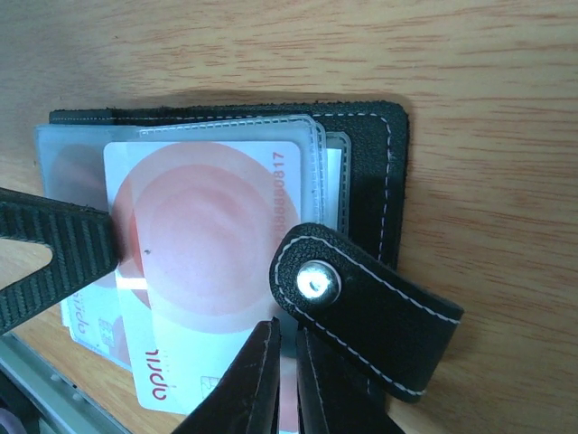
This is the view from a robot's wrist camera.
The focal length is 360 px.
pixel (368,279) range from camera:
7 cm
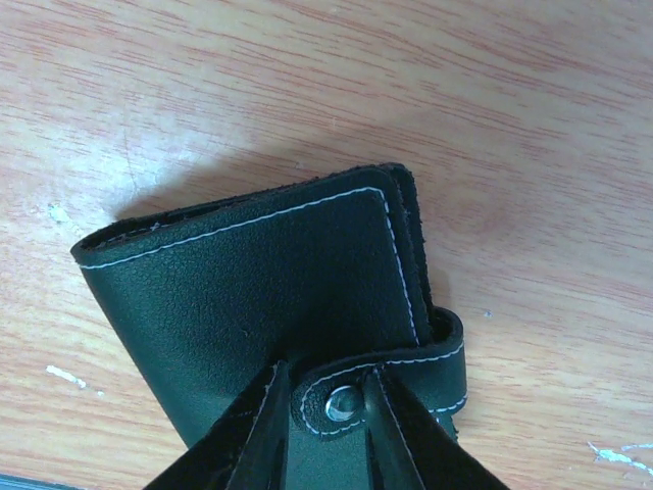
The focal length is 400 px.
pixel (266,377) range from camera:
8 cm
